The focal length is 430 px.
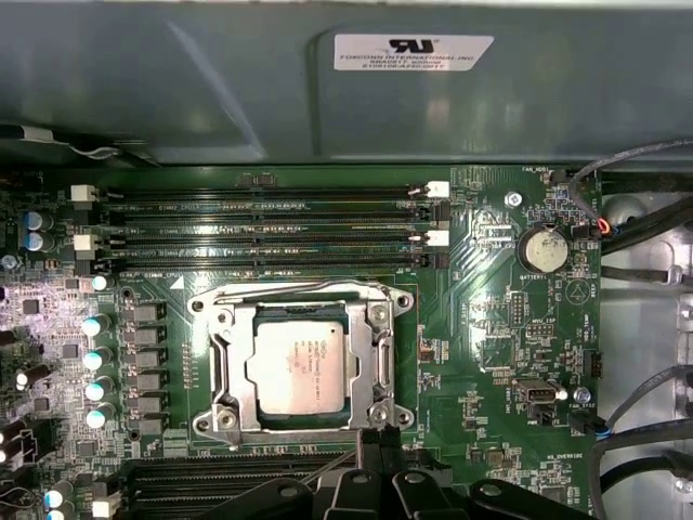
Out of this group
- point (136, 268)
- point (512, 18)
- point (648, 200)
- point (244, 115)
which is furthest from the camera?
point (648, 200)

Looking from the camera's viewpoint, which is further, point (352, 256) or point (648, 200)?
point (648, 200)

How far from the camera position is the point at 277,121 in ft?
0.434

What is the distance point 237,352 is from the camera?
19.1cm

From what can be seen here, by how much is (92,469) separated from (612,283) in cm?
27.2

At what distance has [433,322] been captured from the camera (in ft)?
0.661

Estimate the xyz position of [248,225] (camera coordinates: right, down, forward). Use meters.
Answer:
(-0.043, -0.018, 0.193)

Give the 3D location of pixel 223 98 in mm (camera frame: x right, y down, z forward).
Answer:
(-32, -45, 114)

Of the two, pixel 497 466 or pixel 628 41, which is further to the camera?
pixel 497 466

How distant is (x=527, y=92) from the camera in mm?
111

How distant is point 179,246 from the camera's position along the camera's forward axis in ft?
0.631

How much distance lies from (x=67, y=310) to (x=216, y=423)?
0.084m

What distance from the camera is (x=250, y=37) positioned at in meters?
0.079

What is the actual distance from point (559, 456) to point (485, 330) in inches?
2.92

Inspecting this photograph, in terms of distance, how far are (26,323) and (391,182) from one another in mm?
177

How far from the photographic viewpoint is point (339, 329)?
7.53 inches

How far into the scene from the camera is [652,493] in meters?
0.227

